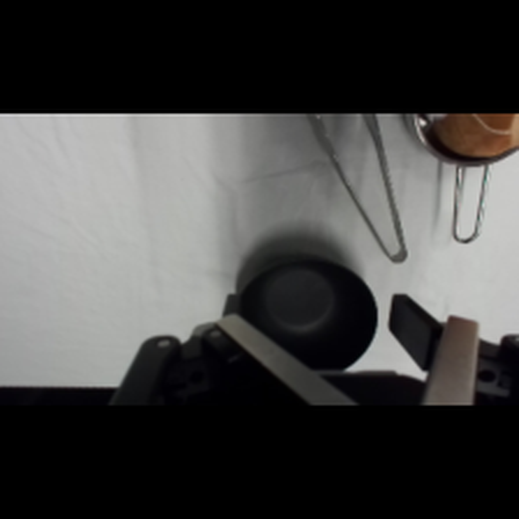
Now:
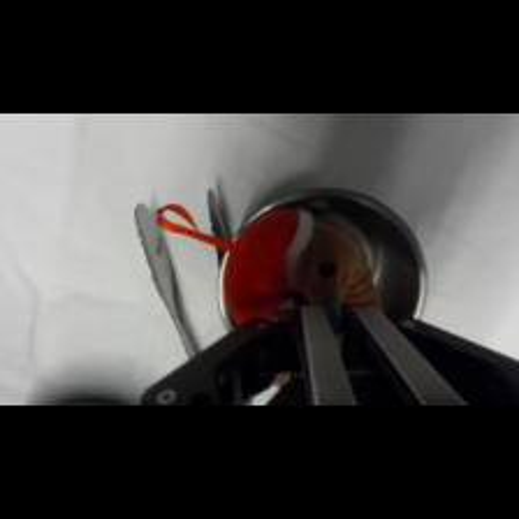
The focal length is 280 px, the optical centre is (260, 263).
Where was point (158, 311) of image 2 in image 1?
[317, 175]
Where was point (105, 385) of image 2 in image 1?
[288, 247]
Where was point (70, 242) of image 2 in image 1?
[248, 142]
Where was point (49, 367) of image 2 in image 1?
[248, 245]
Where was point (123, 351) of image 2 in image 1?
[297, 215]
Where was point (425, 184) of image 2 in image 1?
out of view
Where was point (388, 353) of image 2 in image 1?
on the gripper
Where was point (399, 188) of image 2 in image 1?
out of view
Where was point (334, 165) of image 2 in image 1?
out of view
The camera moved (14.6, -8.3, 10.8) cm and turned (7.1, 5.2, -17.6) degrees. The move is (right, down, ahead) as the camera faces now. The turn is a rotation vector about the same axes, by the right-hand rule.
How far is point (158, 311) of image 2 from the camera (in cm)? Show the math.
In image 1: (317, 175)
Lens distortion: small
With the camera's turn undone = (317, 175) rotated by (-7.1, -5.2, 17.6) degrees = (308, 229)
Disparity in x = 308 - 158 = 150 px
Pixels from centre = 308 - 260 = 48 px
Depth = (focal length * move right - pixels from centre * move ahead) / disparity = (280 * 14.6 - 48 * 10.8) / 150 = (4088 - 518.4) / 150 = 3569.6 / 150 = 23.8 cm
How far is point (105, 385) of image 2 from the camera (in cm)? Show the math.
In image 1: (288, 247)
Lens distortion: small
With the camera's turn undone = (288, 247) rotated by (-7.1, -5.2, 17.6) degrees = (261, 287)
Disparity in x = 261 - 105 = 156 px
Pixels from centre = 261 - 260 = 1 px
Depth = (focal length * move right - pixels from centre * move ahead) / disparity = (280 * 14.6 - 1 * 10.8) / 156 = (4088 - 10.8) / 156 = 4077.2 / 156 = 26.1 cm
